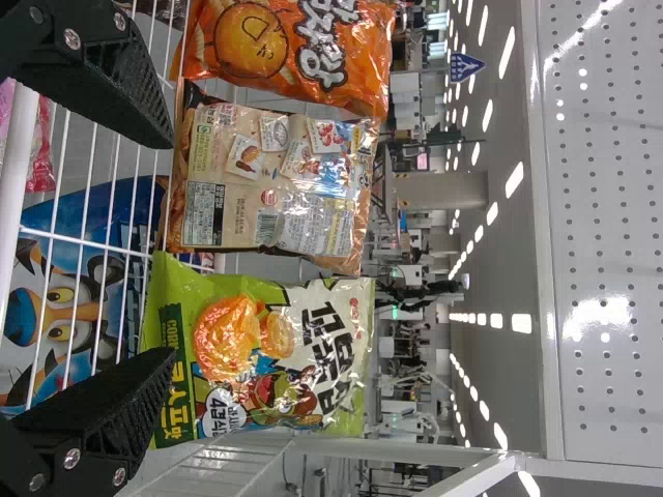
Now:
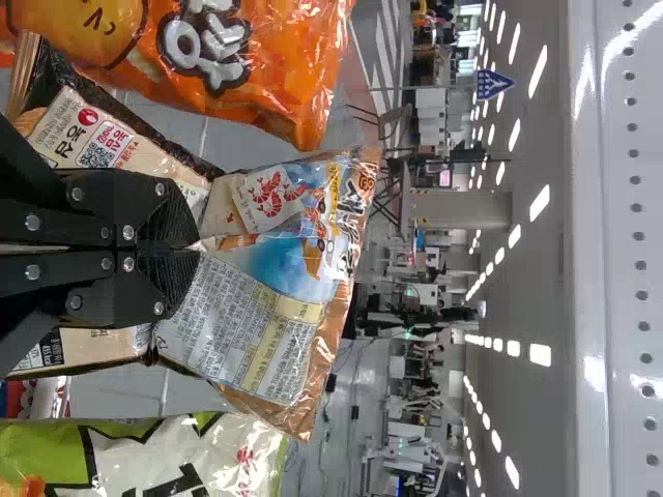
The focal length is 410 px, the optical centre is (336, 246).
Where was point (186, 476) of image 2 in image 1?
[328, 307]
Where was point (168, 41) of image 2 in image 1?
[302, 61]
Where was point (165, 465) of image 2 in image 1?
[317, 300]
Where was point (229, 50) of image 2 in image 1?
[335, 65]
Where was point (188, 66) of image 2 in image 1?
[311, 75]
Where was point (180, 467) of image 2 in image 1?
[325, 302]
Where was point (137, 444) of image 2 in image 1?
[302, 289]
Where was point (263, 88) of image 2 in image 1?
[355, 86]
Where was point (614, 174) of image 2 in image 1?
[553, 127]
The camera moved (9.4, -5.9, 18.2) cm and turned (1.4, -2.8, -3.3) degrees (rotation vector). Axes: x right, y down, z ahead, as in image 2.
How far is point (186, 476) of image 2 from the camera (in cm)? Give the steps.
Same point in image 1: (328, 307)
Lens distortion: small
Without the rotation = (328, 307) rotated by (-1.4, 2.8, 3.3) degrees = (344, 317)
Disparity in y = 317 - 476 = -159 px
Pixels from centre = 317 - 246 = 71 px
Depth = (focal length * move down - pixels from centre * move ahead) / disparity = (410 * (-5.9) - 71 * 18.2) / (-159) = (-2419 - 1292.2) / (-159) = -3711.2 / (-159) = 23.3 cm
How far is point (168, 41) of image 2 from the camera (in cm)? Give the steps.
Same point in image 1: (302, 61)
Lens distortion: small
Without the rotation = (302, 61) rotated by (-1.4, 2.8, 3.3) degrees = (333, 72)
Disparity in x = 333 - 168 = 165 px
Pixels from centre = 333 - 336 = -3 px
Depth = (focal length * move right - pixels from centre * move ahead) / disparity = (410 * 9.4 - (-3) * 18.2) / 165 = (3854 - (-54.6)) / 165 = 3908.6 / 165 = 23.7 cm
